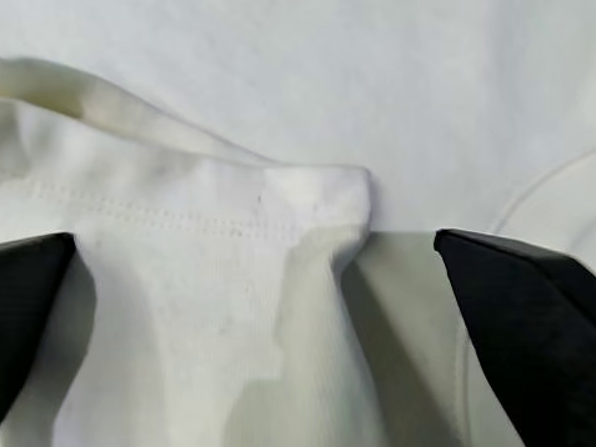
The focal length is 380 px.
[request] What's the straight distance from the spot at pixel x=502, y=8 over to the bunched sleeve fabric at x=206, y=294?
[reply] 15.3 centimeters
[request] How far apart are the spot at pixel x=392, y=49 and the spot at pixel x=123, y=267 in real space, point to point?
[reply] 11.8 centimeters
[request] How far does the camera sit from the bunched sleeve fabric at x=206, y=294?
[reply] 9.3 centimeters
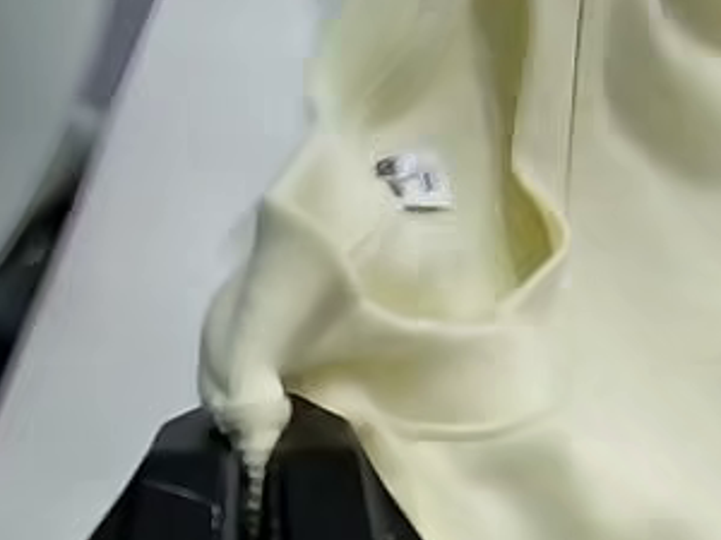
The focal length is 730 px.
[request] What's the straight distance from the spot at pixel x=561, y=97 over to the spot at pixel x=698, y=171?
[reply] 4.0 centimeters
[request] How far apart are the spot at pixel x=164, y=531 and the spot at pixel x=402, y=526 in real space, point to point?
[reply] 2.2 centimeters
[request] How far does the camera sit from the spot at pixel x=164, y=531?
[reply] 6.2 centimeters
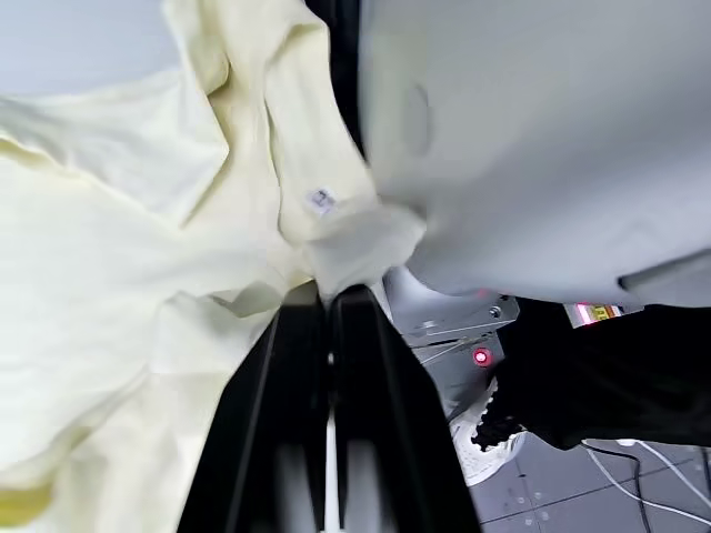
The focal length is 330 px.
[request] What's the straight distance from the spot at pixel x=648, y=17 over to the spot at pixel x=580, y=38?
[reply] 1.2 centimeters
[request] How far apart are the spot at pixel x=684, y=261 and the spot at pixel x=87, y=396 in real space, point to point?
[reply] 23.6 centimeters
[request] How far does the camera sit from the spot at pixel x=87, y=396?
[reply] 16.6 centimeters
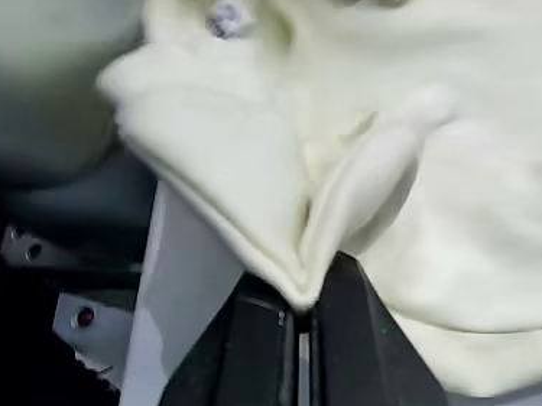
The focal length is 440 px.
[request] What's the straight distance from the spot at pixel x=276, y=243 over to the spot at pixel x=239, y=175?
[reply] 1.7 centimeters
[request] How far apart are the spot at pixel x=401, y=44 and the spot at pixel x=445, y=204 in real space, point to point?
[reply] 7.1 centimeters
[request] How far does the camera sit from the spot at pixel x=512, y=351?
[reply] 11.8 centimeters
